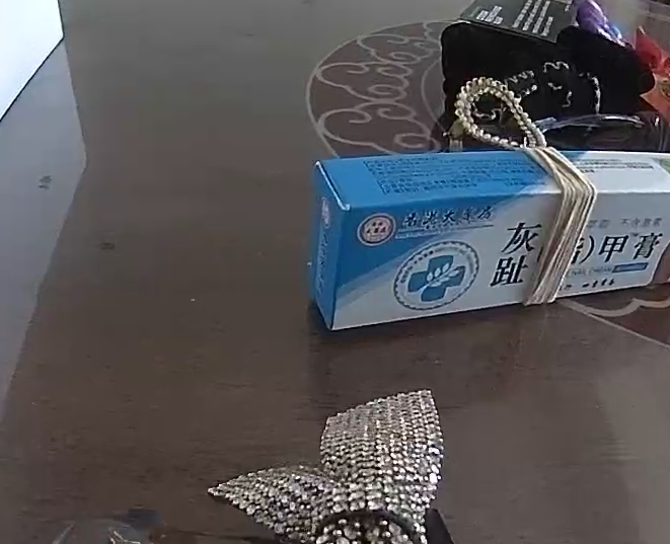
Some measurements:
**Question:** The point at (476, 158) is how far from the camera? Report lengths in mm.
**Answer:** 160 mm

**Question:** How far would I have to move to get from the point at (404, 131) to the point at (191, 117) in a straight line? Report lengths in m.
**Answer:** 0.092 m

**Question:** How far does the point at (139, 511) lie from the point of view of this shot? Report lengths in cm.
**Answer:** 12.4 cm

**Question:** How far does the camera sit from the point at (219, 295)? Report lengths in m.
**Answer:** 0.177 m

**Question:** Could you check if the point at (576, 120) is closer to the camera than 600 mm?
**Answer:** yes

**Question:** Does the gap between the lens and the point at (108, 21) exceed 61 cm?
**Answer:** no

